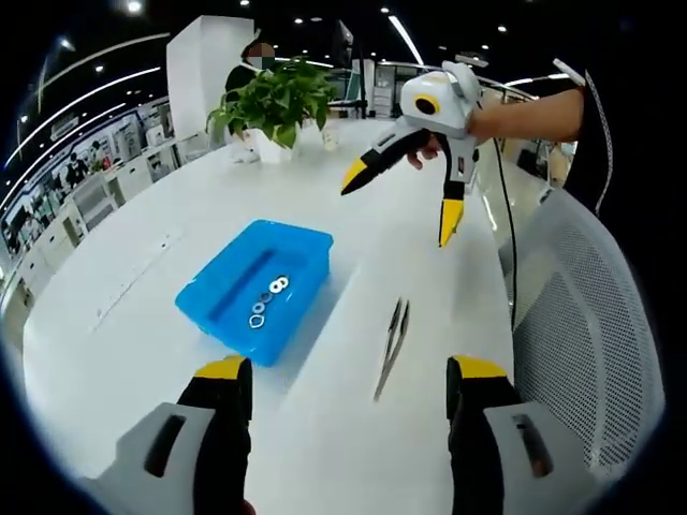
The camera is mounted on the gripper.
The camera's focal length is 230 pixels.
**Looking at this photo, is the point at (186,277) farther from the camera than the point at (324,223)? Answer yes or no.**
no

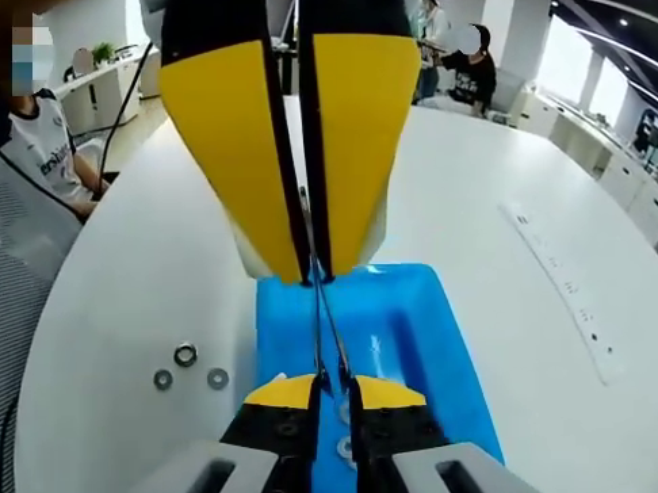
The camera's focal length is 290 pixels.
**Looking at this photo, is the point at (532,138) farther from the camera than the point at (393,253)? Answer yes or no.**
yes

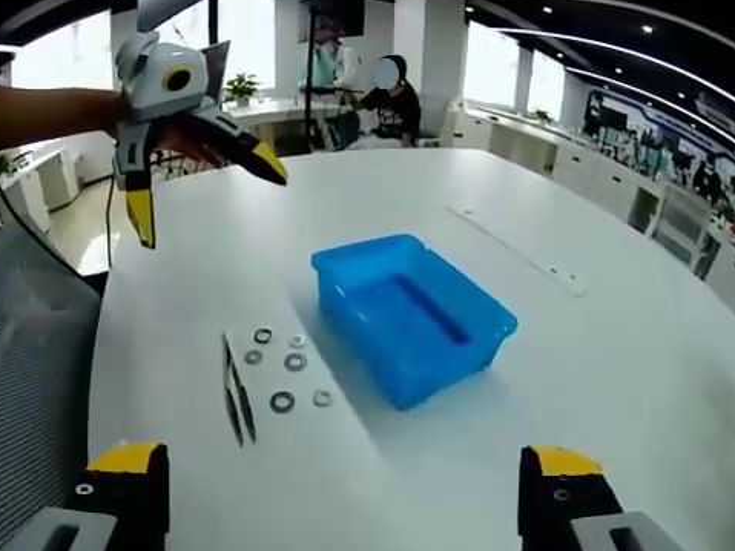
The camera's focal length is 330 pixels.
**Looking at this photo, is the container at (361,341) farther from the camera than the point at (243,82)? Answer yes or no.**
no

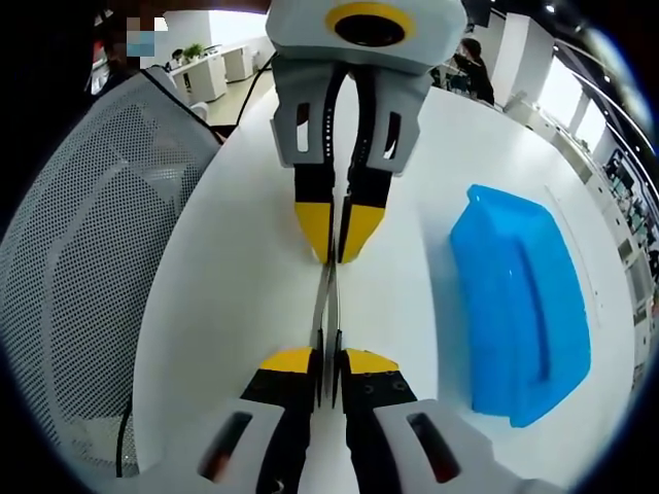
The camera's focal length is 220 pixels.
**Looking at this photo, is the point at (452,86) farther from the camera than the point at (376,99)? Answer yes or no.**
yes

